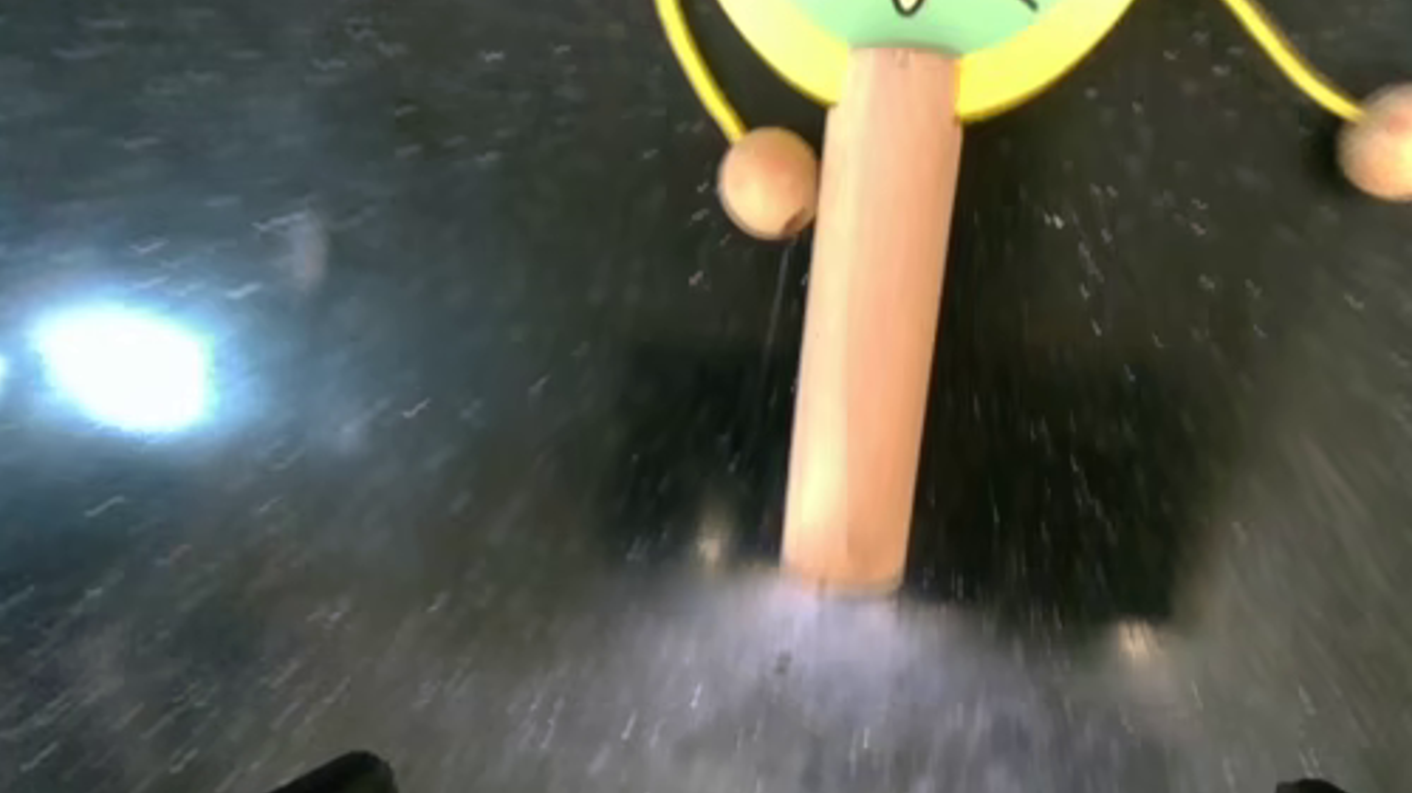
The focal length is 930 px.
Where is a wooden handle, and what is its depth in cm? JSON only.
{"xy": [893, 131], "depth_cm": 9.4}
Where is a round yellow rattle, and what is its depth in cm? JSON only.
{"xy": [919, 55], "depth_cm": 9.3}
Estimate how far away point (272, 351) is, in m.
0.120
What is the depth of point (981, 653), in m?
0.127
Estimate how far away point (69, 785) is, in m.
0.142
